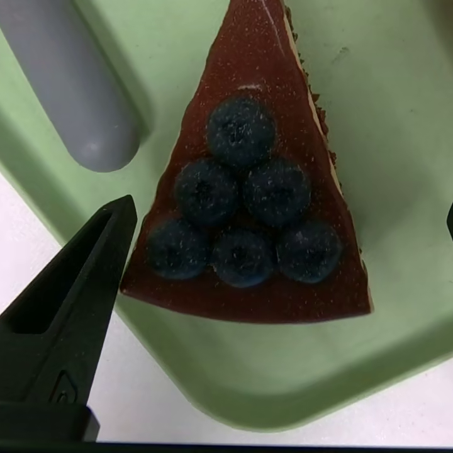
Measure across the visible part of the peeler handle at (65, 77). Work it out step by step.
Physical size ≈ 2.5 cm
Endpoints: (35, 94), (106, 55)
Size in pixels = √((106 - 35)² + (94 - 55)²) = 81 px
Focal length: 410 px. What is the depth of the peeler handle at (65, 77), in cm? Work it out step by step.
Depth = focal length × physical size / size in pixels = 410 × 2.5 / 81 = 12.7 cm
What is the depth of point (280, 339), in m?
0.163
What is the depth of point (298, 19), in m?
0.129
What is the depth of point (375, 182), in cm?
14.3
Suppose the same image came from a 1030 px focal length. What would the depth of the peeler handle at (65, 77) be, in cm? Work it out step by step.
Depth = focal length × physical size / size in pixels = 1030 × 2.5 / 81 = 31.8 cm
